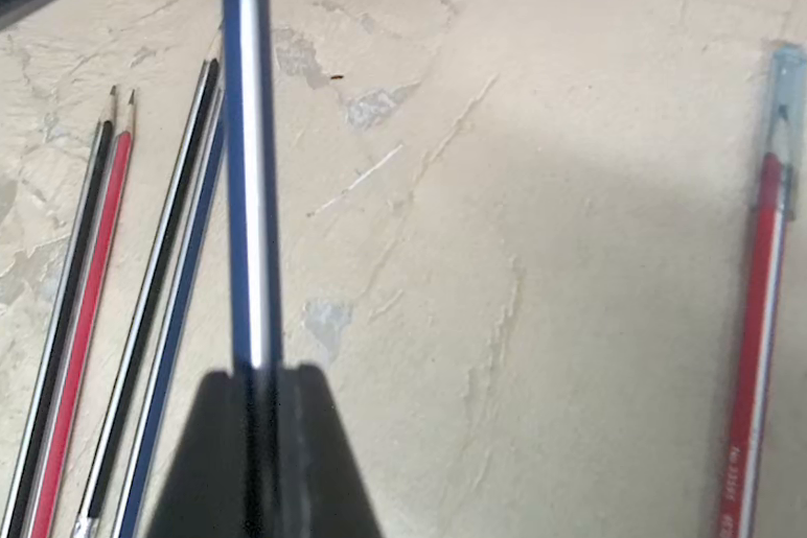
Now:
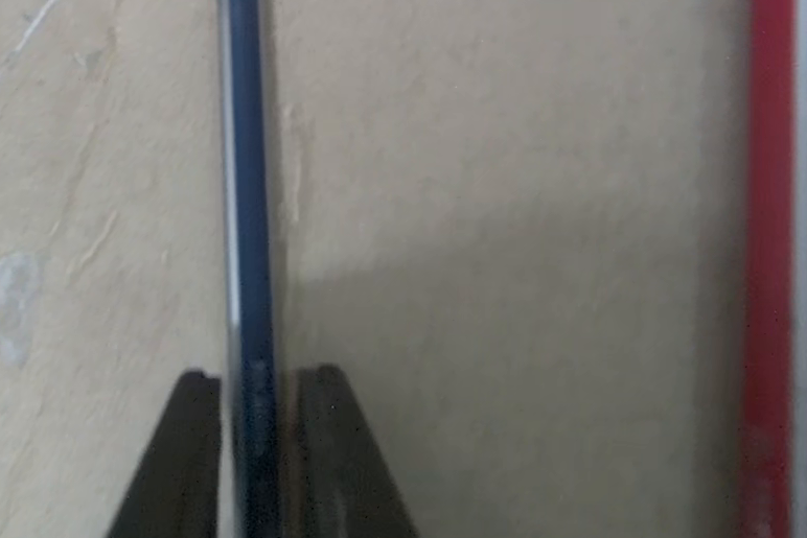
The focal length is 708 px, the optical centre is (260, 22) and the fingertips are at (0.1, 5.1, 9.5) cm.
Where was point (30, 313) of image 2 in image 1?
[340, 333]
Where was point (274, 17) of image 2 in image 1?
[509, 209]
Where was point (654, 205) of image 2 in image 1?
[698, 345]
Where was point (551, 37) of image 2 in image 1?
[656, 255]
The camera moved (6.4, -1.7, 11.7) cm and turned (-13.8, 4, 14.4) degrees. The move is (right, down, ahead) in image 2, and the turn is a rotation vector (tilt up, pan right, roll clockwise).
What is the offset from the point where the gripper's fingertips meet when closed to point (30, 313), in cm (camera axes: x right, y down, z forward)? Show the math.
Same point in image 1: (340, 333)
Lens distortion: small
Without the rotation = (340, 333) rotated by (13.8, -4, -14.4) degrees = (336, 125)
Shift in x = 336 - 30 = 306 px
Pixels from centre = 336 - 260 = 76 px
Depth = (focal length × move right - pixels from centre × move ahead) / shift = (708 × 6.4 - 76 × 11.7) / 306 = (4531.2 - 889.2) / 306 = 3642 / 306 = 11.9 cm
Right of the camera ≈ -3.9 cm
Down from the camera ≈ 4.6 cm
Offset = (right, down, depth) - fingertips = (-3.9, 4.6, 11.9) - (0.1, 5.1, 9.5) = (-4.0, -0.5, 2.4) cm
Between the fingers? no
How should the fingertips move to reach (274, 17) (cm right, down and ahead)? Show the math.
Same point in image 1: (509, 209)
Lens distortion: small
Without the rotation = (509, 209) rotated by (13.8, -4, -14.4) degrees = (466, -24)
Shift in x = 466 - 274 = 192 px
Pixels from centre = 466 - 260 = 206 px
Depth = (focal length × move right - pixels from centre × move ahead) / shift = (708 × 6.4 - 206 × 11.7) / 192 = (4531.2 - 2410.2) / 192 = 2121 / 192 = 11.0 cm
Right of the camera = (x - centre x) × depth / focal length = (274 - 260) × 11.0 / 708 = 0.2 cm
Down from the camera = (y - centre y) × depth / focal length = (17 - 22) × 11.0 / 708 = -0.1 cm
Offset = (right, down, depth) - fingertips = (0.2, -0.1, 11.0) - (0.1, 5.1, 9.5) = (0.1, -5.2, 1.5) cm
Between the fingers? no
